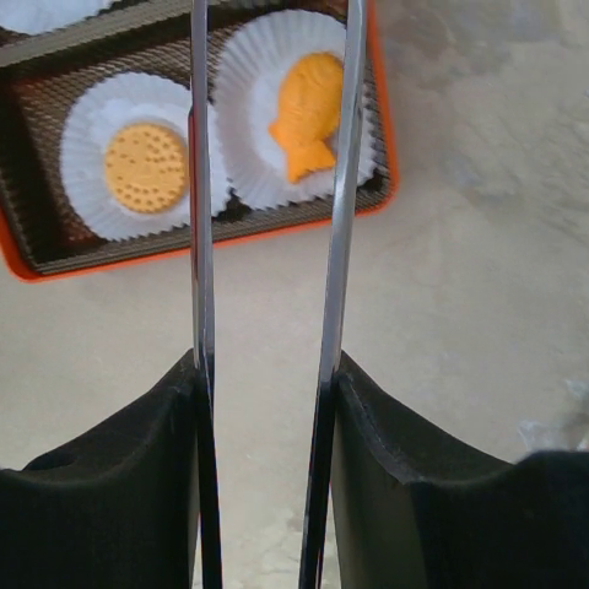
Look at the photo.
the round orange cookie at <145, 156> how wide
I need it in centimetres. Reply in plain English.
Around 4.5 cm, I'd say.

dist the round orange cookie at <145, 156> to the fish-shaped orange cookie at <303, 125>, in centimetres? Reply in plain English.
Roughly 8.6 cm in a straight line.

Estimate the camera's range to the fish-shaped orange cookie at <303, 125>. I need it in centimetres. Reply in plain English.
26.5 cm from the camera.

